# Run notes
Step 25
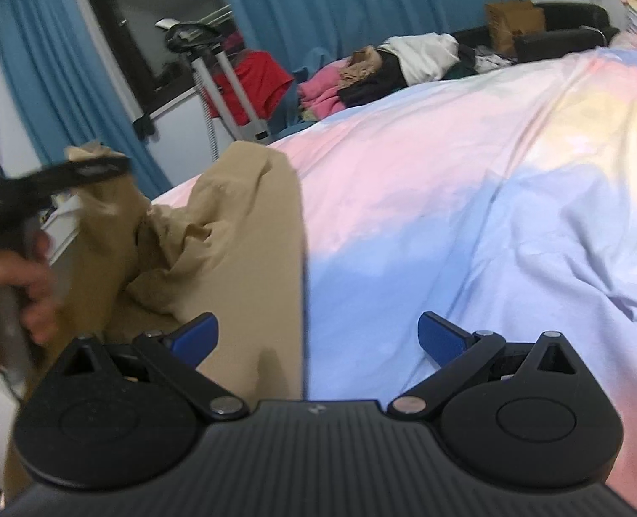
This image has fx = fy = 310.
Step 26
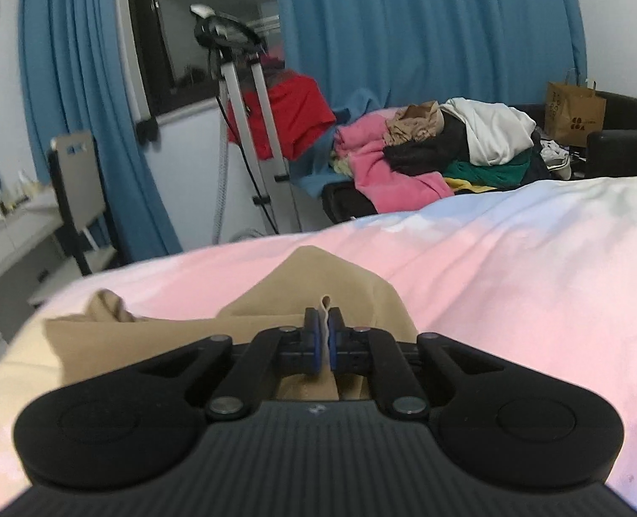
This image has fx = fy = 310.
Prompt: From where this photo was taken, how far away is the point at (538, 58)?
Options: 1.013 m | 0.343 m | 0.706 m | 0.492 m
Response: 1.013 m

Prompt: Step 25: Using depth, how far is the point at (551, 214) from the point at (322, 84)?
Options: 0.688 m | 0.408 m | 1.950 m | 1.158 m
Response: 1.158 m

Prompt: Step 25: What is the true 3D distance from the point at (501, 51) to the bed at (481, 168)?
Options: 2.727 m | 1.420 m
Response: 1.420 m

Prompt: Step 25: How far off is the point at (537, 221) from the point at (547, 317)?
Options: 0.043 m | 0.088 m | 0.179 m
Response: 0.088 m

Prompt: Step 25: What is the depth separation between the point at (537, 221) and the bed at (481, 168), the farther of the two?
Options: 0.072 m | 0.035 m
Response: 0.072 m

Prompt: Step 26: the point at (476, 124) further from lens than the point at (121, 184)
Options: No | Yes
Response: No

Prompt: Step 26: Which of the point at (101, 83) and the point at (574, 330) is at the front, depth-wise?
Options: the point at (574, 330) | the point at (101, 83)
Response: the point at (574, 330)

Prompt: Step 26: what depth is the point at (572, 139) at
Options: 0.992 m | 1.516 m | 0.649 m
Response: 0.992 m

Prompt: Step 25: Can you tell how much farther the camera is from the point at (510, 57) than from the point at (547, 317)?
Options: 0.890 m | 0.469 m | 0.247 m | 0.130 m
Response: 0.890 m

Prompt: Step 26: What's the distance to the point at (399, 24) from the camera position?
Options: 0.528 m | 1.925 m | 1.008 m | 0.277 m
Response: 1.008 m

